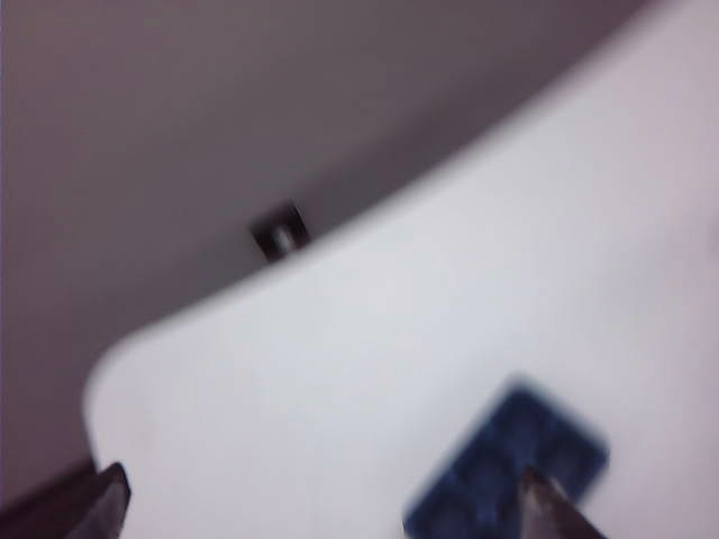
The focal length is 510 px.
**Is the surface at (127,331) located more distant from the camera compared to the surface at (66,456)? Answer yes or no.**
no

**Check whether the distance from the camera to the surface at (129,67) exceeds 30 inches. Answer yes or no.**
no

**Estimate depth: the surface at (383,144).**
roughly 33.3 inches

